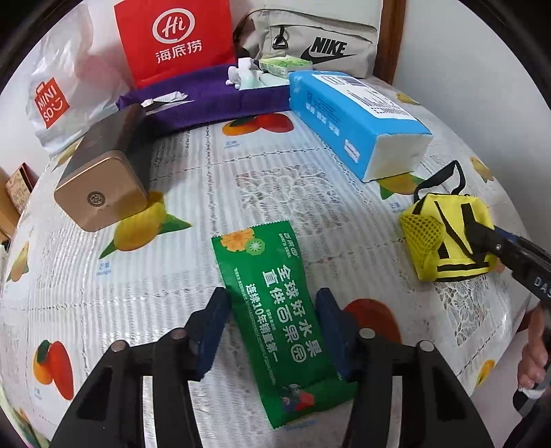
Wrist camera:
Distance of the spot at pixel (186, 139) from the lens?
21.4 centimeters.
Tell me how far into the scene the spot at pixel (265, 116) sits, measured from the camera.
23.5 centimeters.
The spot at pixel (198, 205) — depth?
16.1 centimeters.
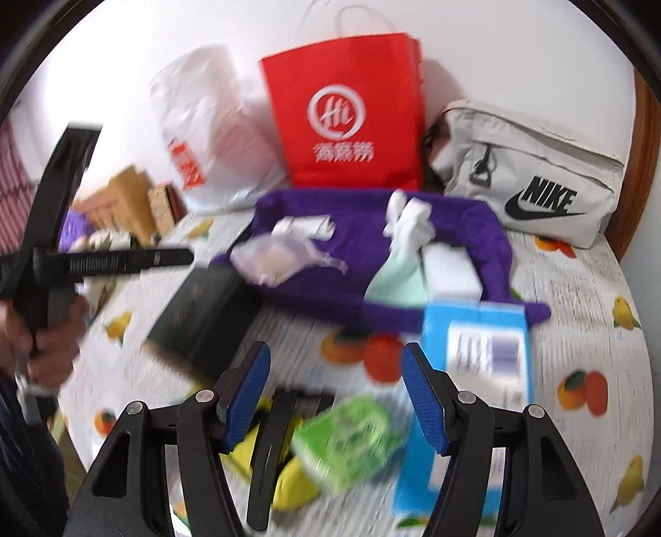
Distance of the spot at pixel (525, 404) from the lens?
11.9 centimeters.
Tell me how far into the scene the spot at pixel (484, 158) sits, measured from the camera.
28.1 centimeters.
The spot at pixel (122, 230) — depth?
95.0 centimeters.
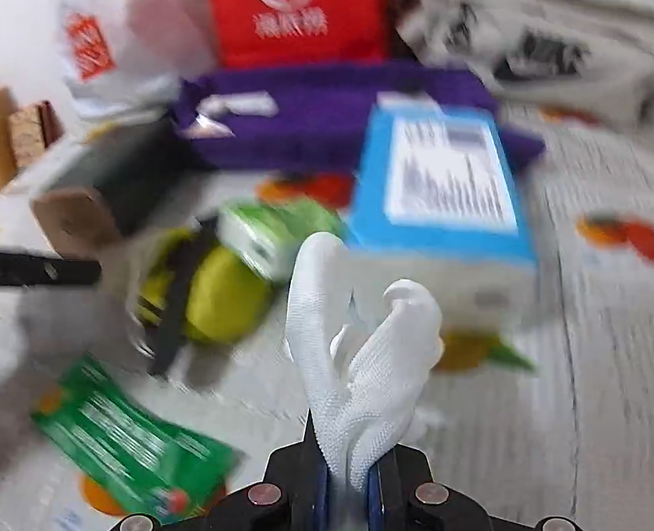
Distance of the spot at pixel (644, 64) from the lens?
34.3 centimeters.
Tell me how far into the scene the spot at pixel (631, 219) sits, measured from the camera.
26.5 centimeters.
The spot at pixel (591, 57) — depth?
36.1 centimeters.
